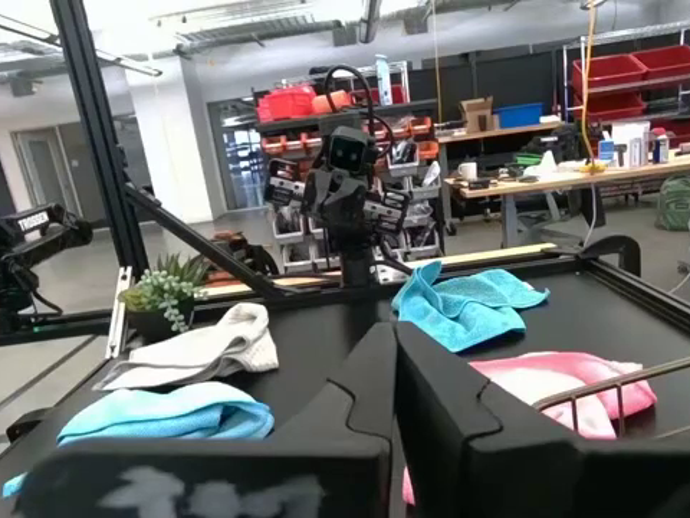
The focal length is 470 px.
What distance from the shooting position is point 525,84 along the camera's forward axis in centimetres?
507.2

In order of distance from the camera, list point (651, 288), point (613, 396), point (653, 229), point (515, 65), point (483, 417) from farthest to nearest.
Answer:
point (515, 65) > point (653, 229) > point (651, 288) > point (613, 396) > point (483, 417)

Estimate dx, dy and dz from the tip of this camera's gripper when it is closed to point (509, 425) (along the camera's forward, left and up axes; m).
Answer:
(-0.049, -0.011, -0.002)

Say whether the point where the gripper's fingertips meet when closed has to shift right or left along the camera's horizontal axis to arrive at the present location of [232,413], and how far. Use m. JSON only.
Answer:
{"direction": "left", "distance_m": 0.113}

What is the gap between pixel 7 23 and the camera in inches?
159.56

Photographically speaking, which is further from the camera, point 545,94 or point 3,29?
point 545,94

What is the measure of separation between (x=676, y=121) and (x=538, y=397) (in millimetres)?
5285

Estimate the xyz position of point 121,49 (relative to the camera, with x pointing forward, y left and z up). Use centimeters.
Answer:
(498.8, 241.4, 225.6)

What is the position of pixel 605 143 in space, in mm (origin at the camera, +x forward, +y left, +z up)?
(2329, -1315, 584)

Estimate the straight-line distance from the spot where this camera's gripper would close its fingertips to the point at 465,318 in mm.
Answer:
521

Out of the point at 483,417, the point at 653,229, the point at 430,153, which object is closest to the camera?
the point at 483,417

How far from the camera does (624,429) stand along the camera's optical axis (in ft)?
1.223

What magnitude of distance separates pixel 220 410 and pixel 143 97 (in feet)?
18.693

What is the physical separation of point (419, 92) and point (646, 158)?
10.762ft

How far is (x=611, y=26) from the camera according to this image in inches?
192.79

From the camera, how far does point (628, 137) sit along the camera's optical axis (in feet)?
7.389

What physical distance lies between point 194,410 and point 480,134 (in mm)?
5021

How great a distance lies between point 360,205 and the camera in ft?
1.912

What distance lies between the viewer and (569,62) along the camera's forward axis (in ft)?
15.974

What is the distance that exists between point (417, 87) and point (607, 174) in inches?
132.44

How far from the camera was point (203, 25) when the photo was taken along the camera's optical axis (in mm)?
4829

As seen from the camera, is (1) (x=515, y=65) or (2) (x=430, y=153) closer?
(2) (x=430, y=153)

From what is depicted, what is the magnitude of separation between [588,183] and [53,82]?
5.264 metres

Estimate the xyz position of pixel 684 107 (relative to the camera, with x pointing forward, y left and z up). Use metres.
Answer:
(4.750, -3.508, 1.566)

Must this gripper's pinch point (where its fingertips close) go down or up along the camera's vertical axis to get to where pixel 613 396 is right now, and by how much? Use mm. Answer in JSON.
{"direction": "down", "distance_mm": 92}

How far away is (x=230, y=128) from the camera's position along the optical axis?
5329 millimetres

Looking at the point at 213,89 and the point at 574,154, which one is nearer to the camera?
the point at 574,154
